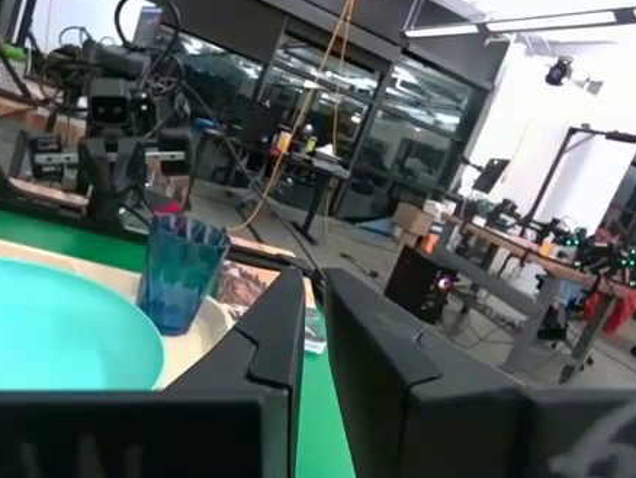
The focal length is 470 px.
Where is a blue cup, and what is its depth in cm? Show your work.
Location: (186, 244)
Opposite edges: (145, 267), (212, 287)
Size in pixels = sqrt((212 - 145)^2 + (287 - 267)^2) = 70 px
True size: about 7.2 cm
Distance from the camera = focal length * true size / size in pixels = 470 * 7.2 / 70 = 48.3 cm
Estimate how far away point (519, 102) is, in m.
5.047
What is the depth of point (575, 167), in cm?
374.2
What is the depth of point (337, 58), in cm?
464.1
